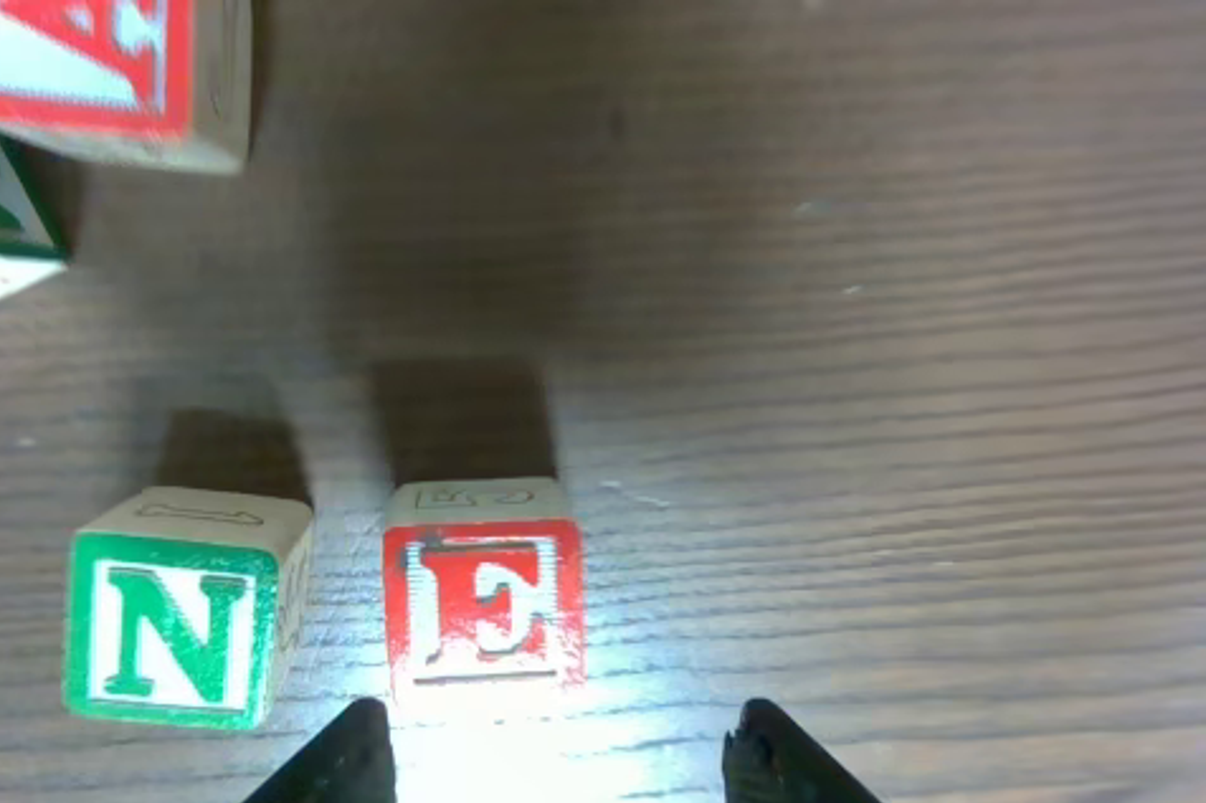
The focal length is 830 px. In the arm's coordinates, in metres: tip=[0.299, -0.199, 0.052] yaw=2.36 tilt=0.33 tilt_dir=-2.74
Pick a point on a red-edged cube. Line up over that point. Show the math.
Red-edged cube: at (482, 535)
Going straight down, the gripper lands at: (520, 641)
Offset right in the image ≈ -0.006 m
Offset up in the image ≈ 0.017 m
Image right, in the arm's axes = (cos(yaw), sin(yaw)) = (cos(2.36), sin(2.36)) = (-0.710, 0.704)
Image up, in the arm's axes = (-sin(yaw), cos(yaw)) = (-0.704, -0.710)
Move = offset right × image right + offset up × image up = -0.006 × (-0.710, 0.704) + 0.017 × (-0.704, -0.710) = (-0.008, -0.016) m
Target = tip + move = (0.299, -0.199) + (-0.008, -0.016) = (0.291, -0.215) m
Length of the move = √((-0.008)² + (-0.016)²) = 0.018 m
Lined up before moving (within 0.02 m)? 0.018 < 0.02, so yes
